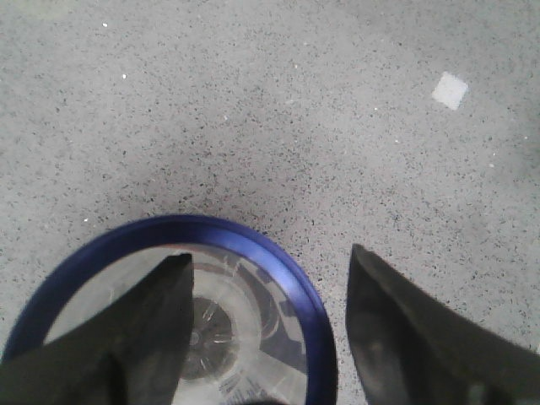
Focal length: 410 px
(1) How much is the distance from point (68, 57) to point (521, 45) in millimeters?
Solution: around 420 millimeters
(2) How much is the distance from point (417, 231) to point (137, 195) in millimeters?
Solution: around 226 millimeters
(3) How much is the distance from point (467, 49) to point (440, 286) in millimeters?
Solution: around 229 millimeters
(4) Point (521, 45) is how far from the camera in millimeters?
Solution: around 410 millimeters
(5) What depth does the camera see point (137, 195) at in millimeters?
Solution: around 321 millimeters
(6) From the camera's point of view, is point (420, 153) more than 300 millimeters away?
Solution: yes
